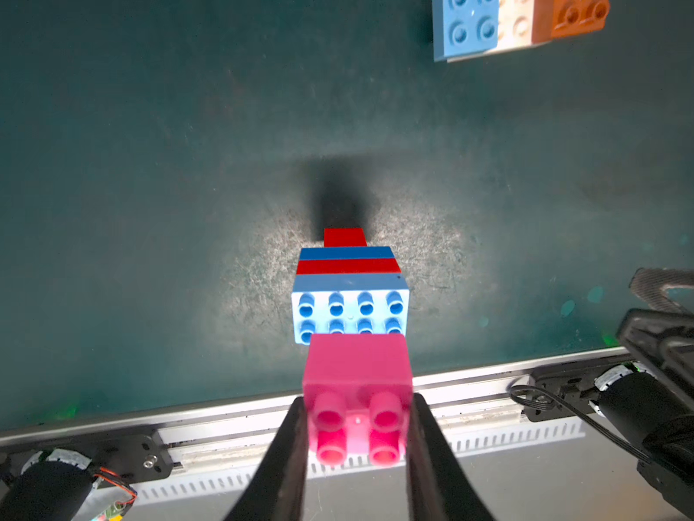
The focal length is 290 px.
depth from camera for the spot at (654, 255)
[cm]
26.0 centimeters

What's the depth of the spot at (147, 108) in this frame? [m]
0.201 meters

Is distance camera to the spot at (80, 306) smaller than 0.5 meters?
yes

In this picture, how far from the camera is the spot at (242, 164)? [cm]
21.7 centimeters

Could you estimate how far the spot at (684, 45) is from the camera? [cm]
19.6 centimeters

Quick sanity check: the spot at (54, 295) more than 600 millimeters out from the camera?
no

